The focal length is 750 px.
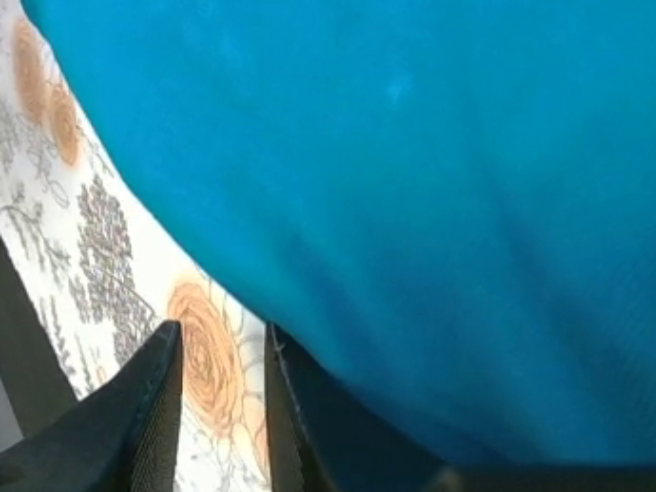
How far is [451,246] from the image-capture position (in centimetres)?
9.9

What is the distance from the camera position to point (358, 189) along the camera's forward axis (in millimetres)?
110

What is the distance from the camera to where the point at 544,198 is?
86mm

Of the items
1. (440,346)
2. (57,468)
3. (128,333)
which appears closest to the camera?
(57,468)

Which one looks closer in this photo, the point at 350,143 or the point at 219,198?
the point at 350,143

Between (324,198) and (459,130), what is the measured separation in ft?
0.092

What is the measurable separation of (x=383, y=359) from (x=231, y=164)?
0.144 ft

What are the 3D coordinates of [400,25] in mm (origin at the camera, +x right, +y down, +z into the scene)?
(9, -28, 98)

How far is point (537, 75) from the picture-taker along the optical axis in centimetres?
8.4

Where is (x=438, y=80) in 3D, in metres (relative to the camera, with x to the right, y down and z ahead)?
(0.013, -0.021, 0.095)

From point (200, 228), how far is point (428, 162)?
0.188 ft

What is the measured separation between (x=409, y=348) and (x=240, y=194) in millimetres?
42

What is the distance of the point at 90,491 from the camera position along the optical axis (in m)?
0.064

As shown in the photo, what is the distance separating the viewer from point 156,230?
0.195m

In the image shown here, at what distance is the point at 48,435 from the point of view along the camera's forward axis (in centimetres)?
8.5

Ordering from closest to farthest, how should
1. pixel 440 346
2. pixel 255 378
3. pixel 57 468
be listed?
1. pixel 57 468
2. pixel 440 346
3. pixel 255 378

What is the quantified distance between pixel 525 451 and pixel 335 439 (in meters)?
0.027

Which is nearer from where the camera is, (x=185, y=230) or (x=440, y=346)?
(x=440, y=346)

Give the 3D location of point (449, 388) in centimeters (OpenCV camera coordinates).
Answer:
(1.7, 2.0, 10.7)

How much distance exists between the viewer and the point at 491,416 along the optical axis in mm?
102

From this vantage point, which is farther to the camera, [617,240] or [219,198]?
[219,198]

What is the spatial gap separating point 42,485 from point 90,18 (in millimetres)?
119

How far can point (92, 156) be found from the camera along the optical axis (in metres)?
0.227
